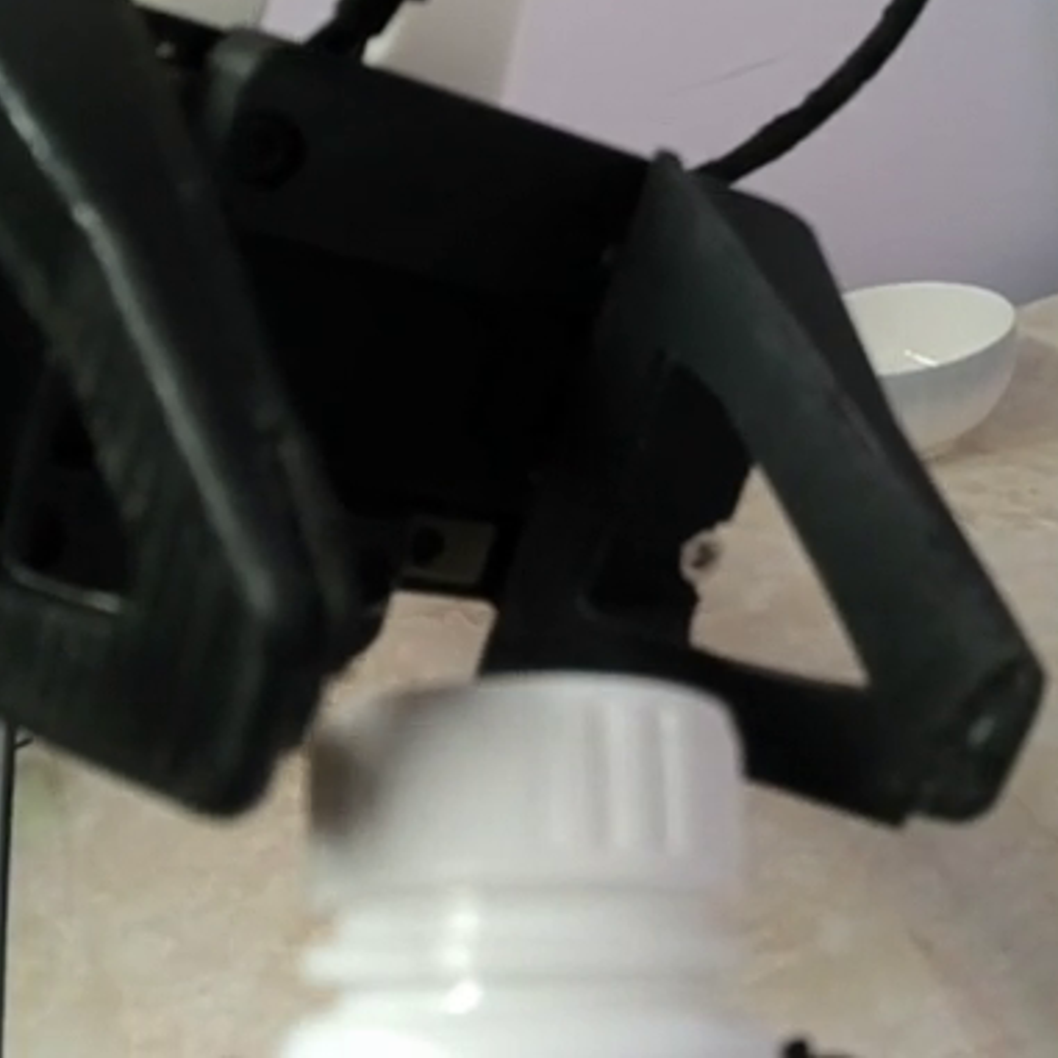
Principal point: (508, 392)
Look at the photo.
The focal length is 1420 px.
position of the white bottle wrt camera, x right, y down, z forward, units cm? -> [0.1, 2.5, 7.8]
